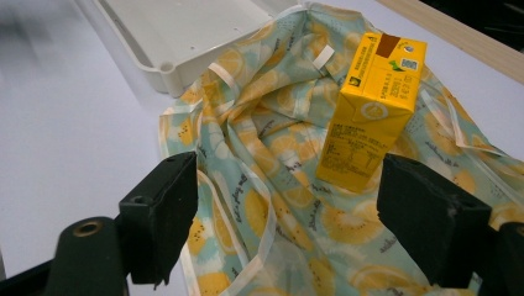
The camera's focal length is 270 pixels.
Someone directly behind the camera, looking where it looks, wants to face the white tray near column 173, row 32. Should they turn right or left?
Left.
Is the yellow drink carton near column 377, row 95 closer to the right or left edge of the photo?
Right.
